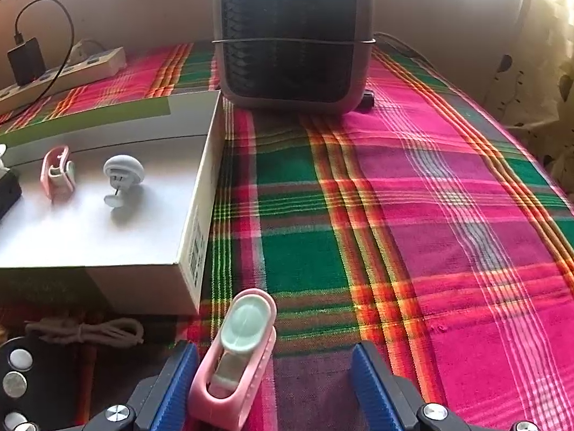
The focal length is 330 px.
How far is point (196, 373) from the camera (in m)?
0.10
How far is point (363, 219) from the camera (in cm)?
17.1
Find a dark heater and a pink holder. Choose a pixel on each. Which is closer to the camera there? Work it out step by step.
Dark heater: at (294, 13), depth ≈ 17.6 cm
Pink holder: at (222, 402), depth ≈ 9.8 cm
Comparison: 9.8 < 17.6
Closer to the camera: pink holder
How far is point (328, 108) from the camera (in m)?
0.23
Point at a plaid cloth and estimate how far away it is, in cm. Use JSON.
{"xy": [407, 227], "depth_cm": 16.7}
